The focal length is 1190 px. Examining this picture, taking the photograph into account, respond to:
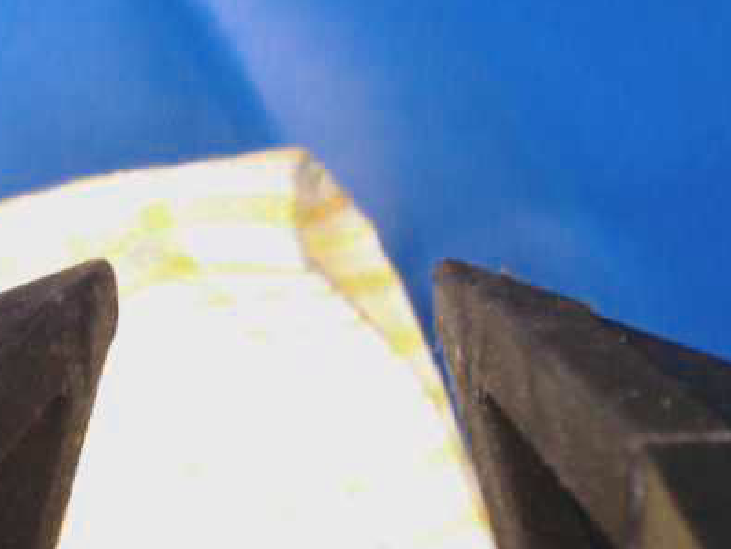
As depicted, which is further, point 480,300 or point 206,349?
point 206,349

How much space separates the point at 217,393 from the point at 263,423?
1.1cm

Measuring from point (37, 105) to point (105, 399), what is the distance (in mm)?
64

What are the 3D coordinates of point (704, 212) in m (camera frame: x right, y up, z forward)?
(0.067, 0.013, 0.243)

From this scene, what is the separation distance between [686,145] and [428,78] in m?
0.05

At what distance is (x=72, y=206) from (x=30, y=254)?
0.042 ft

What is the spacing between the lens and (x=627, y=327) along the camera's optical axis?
0.12 meters

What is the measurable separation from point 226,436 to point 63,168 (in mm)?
66

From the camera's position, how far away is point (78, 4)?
251 mm

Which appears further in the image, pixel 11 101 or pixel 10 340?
pixel 11 101

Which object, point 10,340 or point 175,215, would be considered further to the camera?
point 175,215

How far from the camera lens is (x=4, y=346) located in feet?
0.37

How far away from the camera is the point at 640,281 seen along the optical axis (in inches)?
9.46

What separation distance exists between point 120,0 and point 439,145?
0.07 m

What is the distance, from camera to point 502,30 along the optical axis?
9.93 inches

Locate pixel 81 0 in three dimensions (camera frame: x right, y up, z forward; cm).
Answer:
(-6.1, 5.9, 25.2)

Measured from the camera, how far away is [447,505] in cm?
22.8

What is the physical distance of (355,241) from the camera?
0.24 meters

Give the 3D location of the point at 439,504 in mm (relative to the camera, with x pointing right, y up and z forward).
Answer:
(14, -43, 228)

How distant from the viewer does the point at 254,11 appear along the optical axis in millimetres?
255

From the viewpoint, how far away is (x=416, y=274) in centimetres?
24.1
